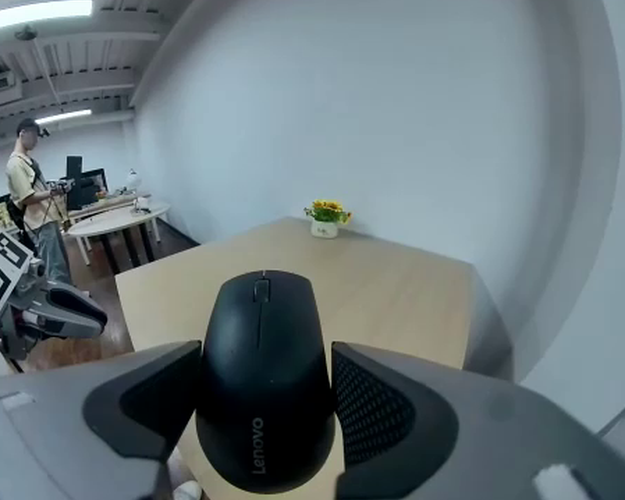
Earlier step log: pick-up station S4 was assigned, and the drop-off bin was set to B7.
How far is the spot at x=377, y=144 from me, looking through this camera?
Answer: 0.874 m.
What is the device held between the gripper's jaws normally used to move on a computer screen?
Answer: Cursor
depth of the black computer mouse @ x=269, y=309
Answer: 0.106 m.
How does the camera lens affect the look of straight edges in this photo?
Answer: The wide-angle lens makes straight edges look curved, especially near the sides.
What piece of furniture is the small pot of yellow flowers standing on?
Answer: Table
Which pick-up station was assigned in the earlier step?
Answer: Station S4
